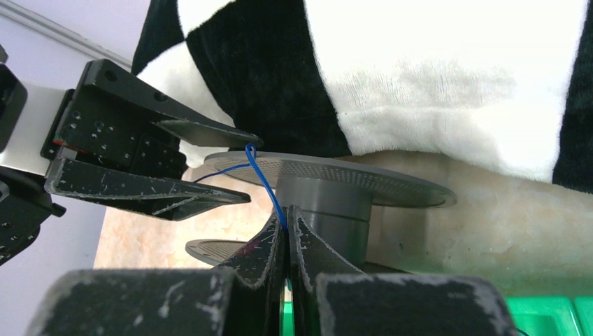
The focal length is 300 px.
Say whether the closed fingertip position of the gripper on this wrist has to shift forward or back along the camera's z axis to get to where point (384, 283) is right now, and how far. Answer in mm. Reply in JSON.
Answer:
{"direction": "back", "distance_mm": 116}

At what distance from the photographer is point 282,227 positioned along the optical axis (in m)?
0.114

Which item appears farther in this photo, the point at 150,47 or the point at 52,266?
the point at 52,266

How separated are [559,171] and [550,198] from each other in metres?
0.092

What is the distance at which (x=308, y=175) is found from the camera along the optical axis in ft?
0.678

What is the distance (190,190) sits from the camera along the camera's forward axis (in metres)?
0.211

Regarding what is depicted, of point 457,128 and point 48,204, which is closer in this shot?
point 457,128

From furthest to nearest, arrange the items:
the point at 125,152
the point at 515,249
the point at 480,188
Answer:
the point at 480,188 → the point at 515,249 → the point at 125,152

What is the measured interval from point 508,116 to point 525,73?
0.027 meters

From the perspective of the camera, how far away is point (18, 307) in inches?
25.65

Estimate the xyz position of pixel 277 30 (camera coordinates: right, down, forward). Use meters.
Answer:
(-0.014, -0.103, 0.222)

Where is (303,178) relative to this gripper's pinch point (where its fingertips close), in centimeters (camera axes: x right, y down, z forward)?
(0.9, -1.5, 6.9)

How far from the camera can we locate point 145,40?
1.148ft

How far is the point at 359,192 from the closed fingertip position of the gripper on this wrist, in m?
0.086

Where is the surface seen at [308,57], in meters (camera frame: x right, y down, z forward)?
(0.009, -0.082, 0.220)

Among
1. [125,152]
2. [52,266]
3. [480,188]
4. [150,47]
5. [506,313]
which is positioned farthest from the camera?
[52,266]

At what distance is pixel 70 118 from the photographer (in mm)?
188

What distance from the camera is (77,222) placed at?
29.16 inches

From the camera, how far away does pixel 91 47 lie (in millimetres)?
773

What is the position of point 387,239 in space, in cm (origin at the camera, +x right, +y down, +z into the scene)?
(9.5, 7.2, 31.4)

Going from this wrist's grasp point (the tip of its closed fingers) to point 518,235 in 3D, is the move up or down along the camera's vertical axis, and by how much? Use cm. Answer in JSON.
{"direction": "down", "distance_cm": 3.4}

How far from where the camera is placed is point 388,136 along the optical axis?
0.245 meters

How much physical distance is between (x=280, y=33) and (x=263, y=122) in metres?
0.080

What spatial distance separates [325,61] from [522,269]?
0.229m

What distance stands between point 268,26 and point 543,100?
0.597 ft

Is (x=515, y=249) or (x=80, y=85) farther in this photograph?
(x=515, y=249)

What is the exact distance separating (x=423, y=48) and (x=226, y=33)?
0.156 metres
